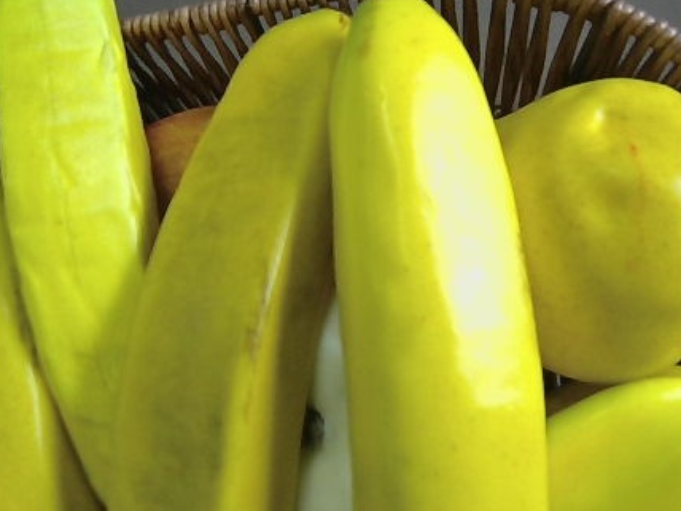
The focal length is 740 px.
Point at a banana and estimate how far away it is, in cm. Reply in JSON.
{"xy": [5, 494], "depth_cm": 17.4}
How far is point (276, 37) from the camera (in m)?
0.200
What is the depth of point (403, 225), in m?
0.151
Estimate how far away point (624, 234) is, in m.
0.160
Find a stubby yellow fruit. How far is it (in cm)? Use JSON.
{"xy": [630, 187], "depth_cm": 16.1}
